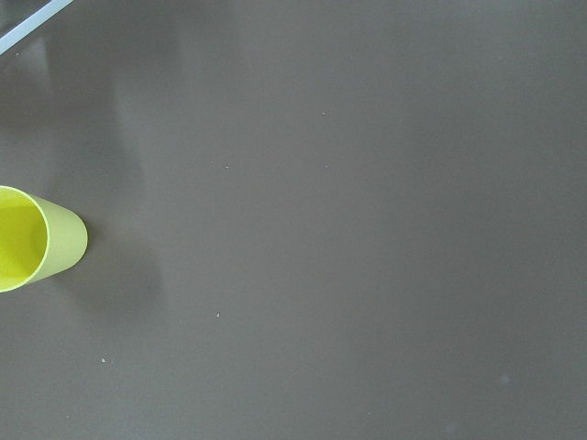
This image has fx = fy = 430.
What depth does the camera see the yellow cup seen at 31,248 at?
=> 14.2 in.
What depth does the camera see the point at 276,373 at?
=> 14.7 in.
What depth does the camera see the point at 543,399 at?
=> 14.9 in.
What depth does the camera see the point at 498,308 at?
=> 15.0 in.
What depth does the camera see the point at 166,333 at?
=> 14.6 in.
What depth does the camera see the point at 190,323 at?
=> 14.7 in.
